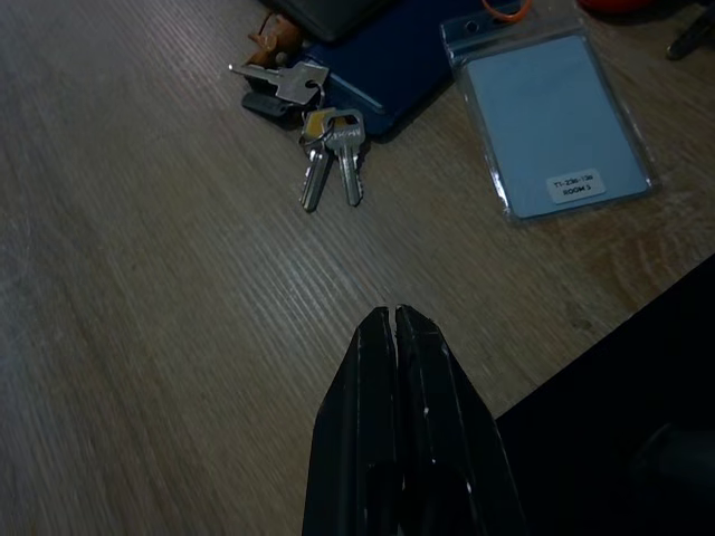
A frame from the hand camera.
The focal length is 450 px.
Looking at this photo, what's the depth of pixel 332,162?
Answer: 8.4 inches
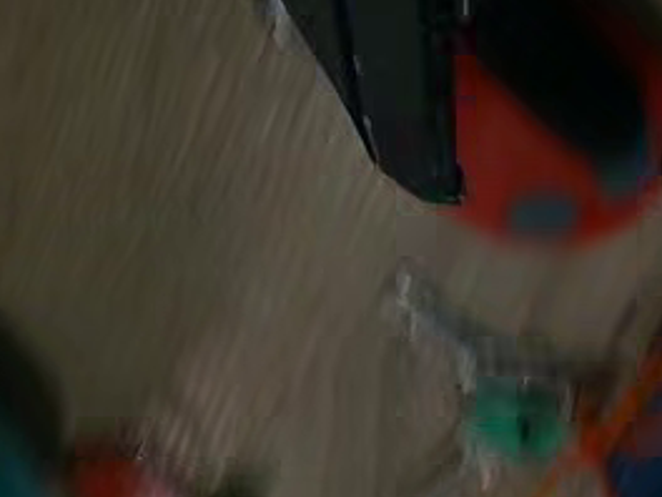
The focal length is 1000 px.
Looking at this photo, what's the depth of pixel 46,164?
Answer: 7.1 inches
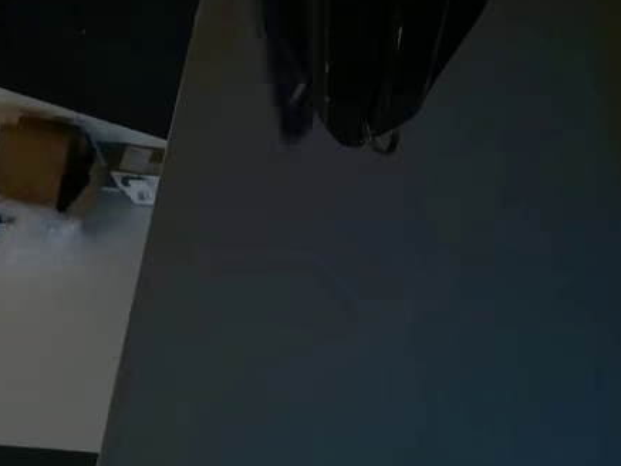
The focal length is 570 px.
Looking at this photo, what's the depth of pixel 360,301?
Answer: 10.7 inches
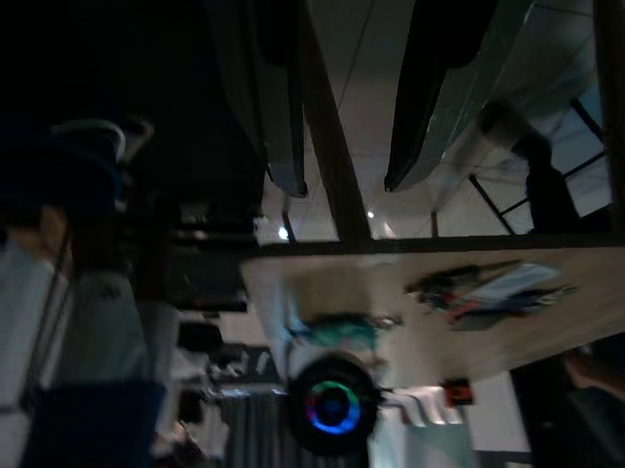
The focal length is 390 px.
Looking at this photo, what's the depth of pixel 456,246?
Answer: 14.9 inches
